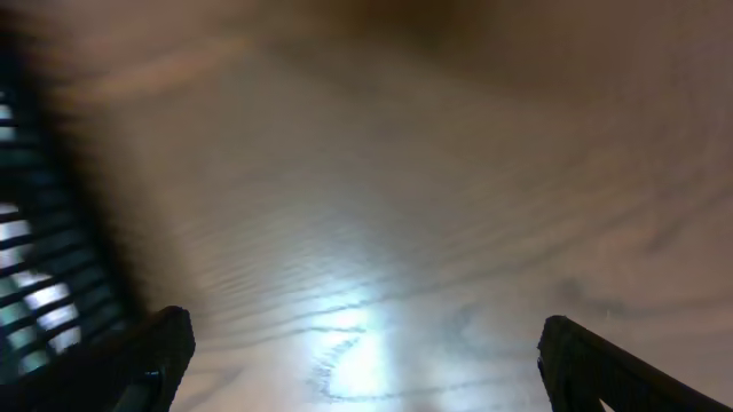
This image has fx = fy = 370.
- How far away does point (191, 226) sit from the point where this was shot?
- The camera is 231 mm from point (191, 226).
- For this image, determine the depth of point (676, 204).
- It's roughly 205 mm from the lens.
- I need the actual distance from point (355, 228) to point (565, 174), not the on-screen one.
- The distance is about 123 mm.
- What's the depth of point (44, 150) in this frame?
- Roughly 211 mm from the viewpoint.
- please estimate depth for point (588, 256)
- Around 215 mm.
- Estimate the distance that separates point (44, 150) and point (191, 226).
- Just about 90 mm.
